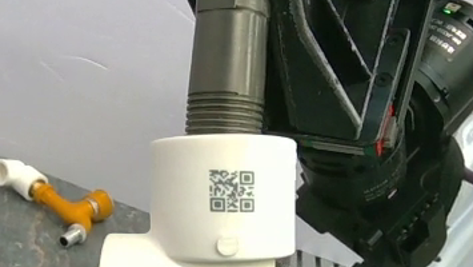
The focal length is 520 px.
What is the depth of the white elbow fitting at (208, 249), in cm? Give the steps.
Real size: about 4.6 cm
Edges: (103, 249), (293, 249)
Size in the image = 293 - 103 = 190 px
Distance = focal length * real size / size in the image = 520 * 4.6 / 190 = 12.6 cm
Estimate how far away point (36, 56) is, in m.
0.741
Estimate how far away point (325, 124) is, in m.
0.174
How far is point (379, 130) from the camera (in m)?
0.178
